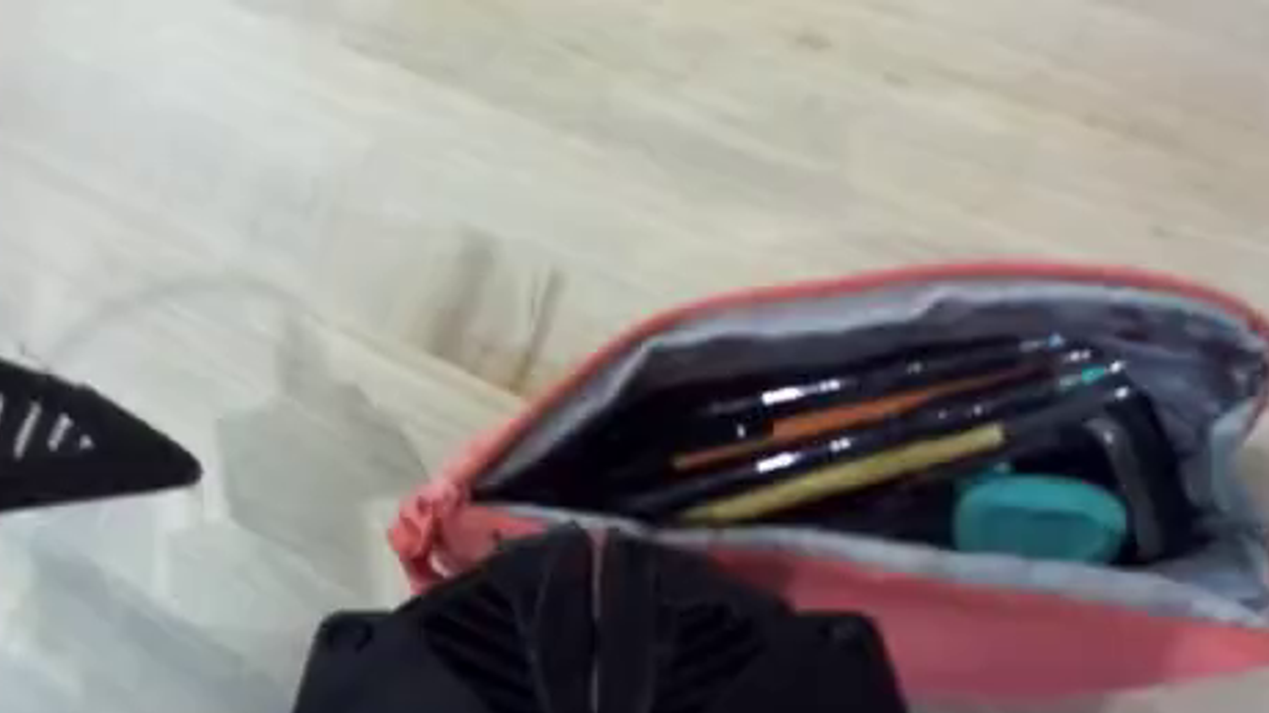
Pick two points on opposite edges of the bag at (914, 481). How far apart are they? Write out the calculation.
True span ≈ 19.9 cm
Edge pixels: (436, 481), (1237, 481)
Span in the image = 1237 − 436 = 801 px
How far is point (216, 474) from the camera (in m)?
0.39
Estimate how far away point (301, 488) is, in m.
0.38
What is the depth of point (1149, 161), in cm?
29.2
